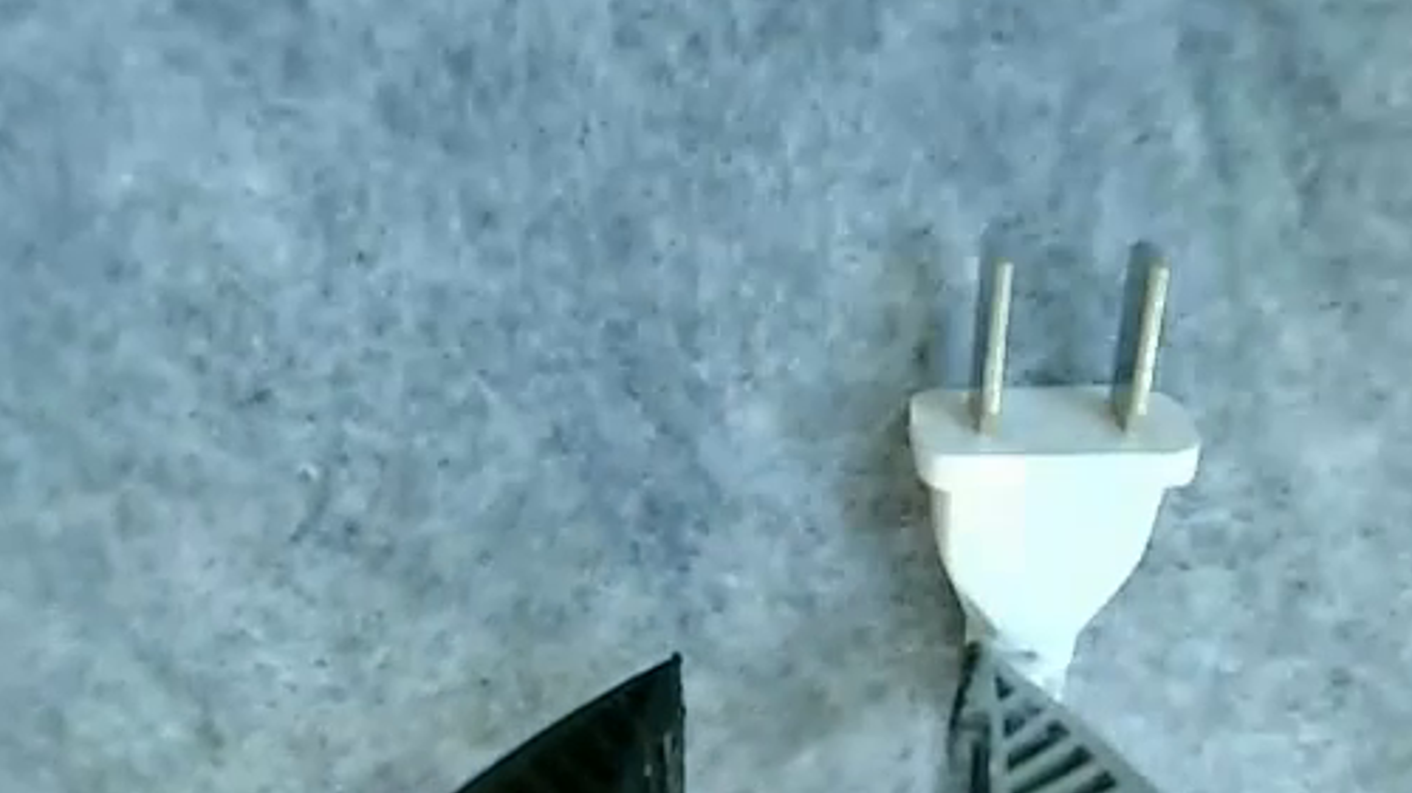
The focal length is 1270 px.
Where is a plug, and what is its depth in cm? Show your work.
Location: (1054, 489)
Edge pixels: (930, 491), (1199, 443)
Size in the image = √((1199 - 930)² + (491 - 443)²) = 273 px
Real size ≈ 2.4 cm
Depth = focal length × real size / size in the image = 1270 × 2.4 / 273 = 11.2 cm
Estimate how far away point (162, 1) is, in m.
0.103
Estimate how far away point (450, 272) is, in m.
0.113
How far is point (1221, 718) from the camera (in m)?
0.133
